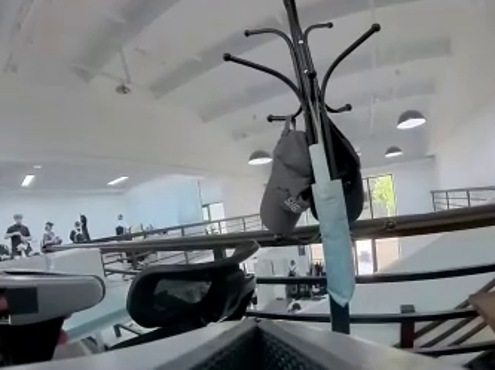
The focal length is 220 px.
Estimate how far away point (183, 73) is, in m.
3.440
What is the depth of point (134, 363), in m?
0.063
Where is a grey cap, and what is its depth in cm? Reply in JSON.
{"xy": [286, 198], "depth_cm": 54.1}
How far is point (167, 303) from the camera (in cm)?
43.6
